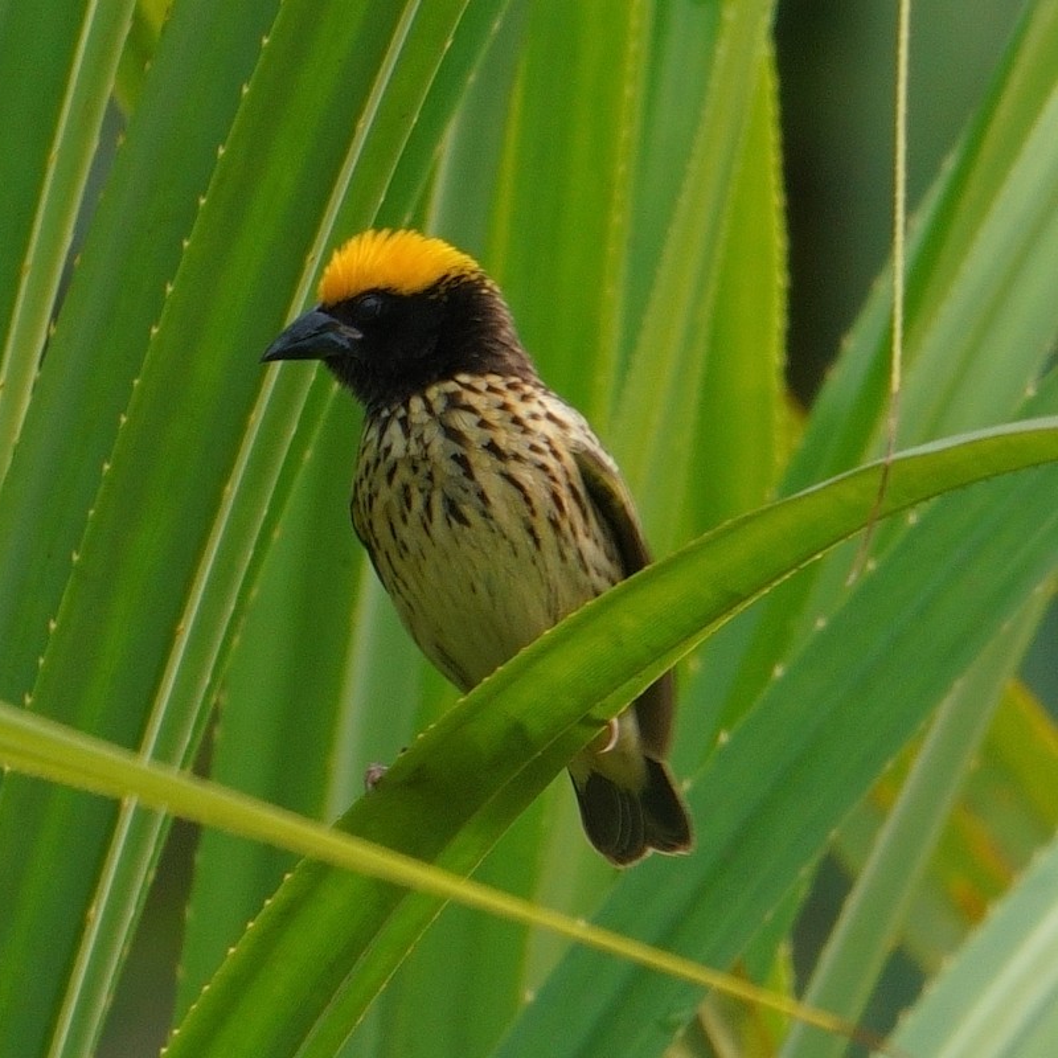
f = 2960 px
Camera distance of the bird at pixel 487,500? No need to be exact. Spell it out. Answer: Fifty-four centimetres.
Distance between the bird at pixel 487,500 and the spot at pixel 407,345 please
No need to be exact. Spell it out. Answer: Five centimetres.
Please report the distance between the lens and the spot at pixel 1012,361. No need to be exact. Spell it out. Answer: Forty-eight centimetres.
